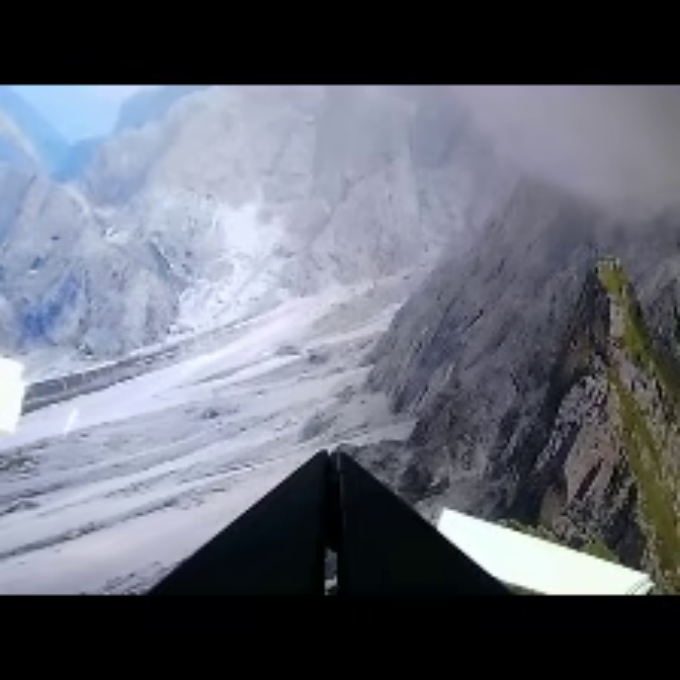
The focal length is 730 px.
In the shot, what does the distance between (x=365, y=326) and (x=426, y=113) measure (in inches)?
5.95

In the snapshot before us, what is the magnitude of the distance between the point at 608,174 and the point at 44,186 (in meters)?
0.40

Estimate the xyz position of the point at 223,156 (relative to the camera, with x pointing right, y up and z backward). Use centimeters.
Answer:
(-6.0, 12.3, -45.5)

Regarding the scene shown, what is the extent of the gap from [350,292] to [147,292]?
0.439 feet

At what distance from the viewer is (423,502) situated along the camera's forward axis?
20.59 inches

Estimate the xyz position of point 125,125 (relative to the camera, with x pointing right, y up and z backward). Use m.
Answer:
(-0.114, 0.136, -0.433)

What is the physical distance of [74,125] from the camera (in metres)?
0.42

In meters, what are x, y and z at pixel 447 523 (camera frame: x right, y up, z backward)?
(0.094, -0.123, -0.530)

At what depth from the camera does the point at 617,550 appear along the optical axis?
58.3 cm

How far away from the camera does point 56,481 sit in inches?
17.33

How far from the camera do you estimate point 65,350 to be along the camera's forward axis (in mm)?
434

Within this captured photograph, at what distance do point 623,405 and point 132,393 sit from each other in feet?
1.23

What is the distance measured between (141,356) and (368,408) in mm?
157

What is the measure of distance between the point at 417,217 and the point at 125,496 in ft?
0.88

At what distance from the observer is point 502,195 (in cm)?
52.3

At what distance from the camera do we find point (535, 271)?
538 millimetres

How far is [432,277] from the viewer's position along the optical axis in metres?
0.51

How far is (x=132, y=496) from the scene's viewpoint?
0.46 metres
